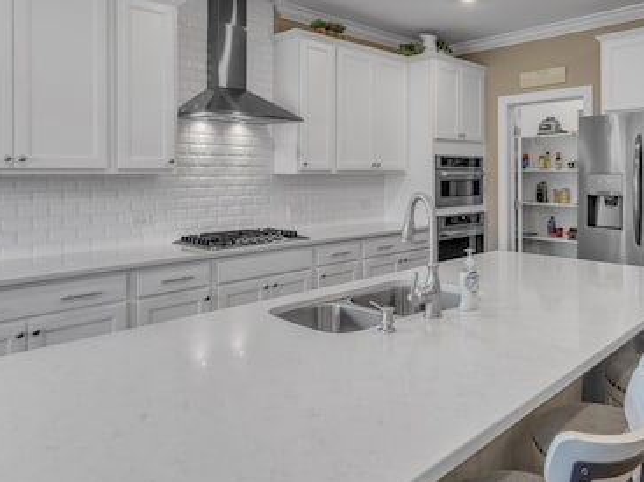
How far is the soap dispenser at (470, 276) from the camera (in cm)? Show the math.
Opposite edges: (469, 248), (468, 311)
Physical size ~ 22.5 cm
Size in pixels = sqrt((469 - 468)**2 + (311 - 248)**2) = 63 px
Focal length ~ 560 px
Depth = focal length * physical size / size in pixels = 560 * 22.5 / 63 = 200.0 cm
